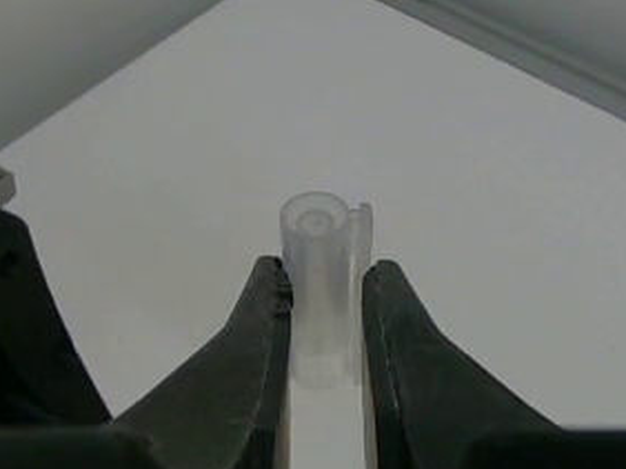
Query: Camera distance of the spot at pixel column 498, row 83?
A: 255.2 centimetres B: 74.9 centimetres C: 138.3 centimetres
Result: B
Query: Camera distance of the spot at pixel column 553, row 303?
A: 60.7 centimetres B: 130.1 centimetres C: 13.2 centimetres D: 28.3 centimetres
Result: A
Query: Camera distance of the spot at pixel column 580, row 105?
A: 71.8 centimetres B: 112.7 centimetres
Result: A
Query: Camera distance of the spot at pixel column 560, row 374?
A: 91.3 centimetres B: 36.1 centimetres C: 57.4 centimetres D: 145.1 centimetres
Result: C
